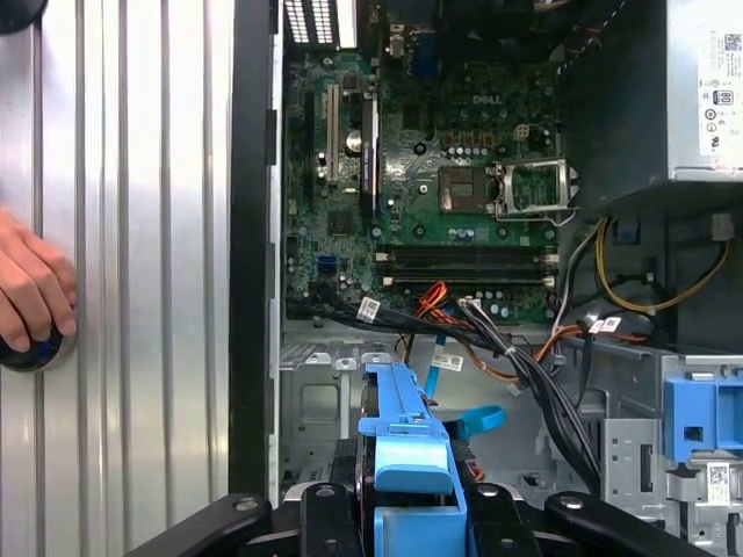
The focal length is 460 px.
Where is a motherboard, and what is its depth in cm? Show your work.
Location: (424, 171)
Edge pixels: (417, 294), (431, 64)
Span in pixels = √((431 - 417)² + (294 - 64)²) = 230 px
True span ≈ 20.7 cm
Depth = focal length × true span / span in pixels = 460 × 20.7 / 230 = 41.4 cm
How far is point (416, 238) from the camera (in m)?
0.413
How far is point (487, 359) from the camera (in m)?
0.424
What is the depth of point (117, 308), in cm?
42.5
